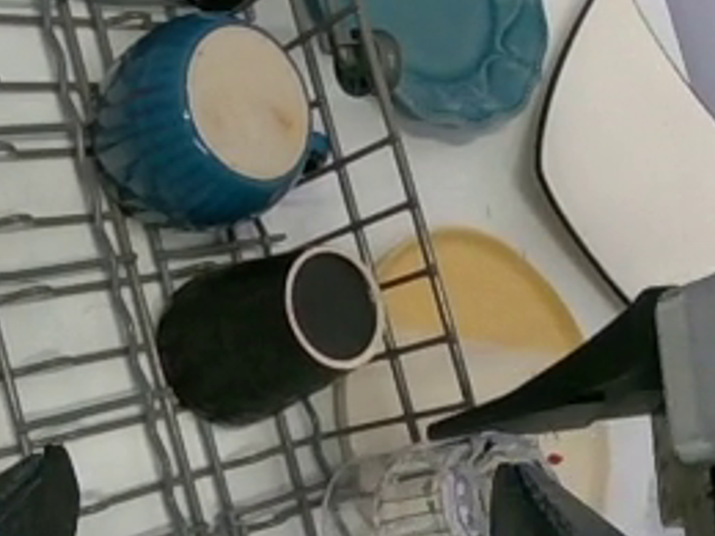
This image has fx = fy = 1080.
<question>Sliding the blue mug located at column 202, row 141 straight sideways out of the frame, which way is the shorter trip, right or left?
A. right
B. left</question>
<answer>B.</answer>
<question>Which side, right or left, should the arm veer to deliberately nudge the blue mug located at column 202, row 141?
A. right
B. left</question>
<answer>B.</answer>
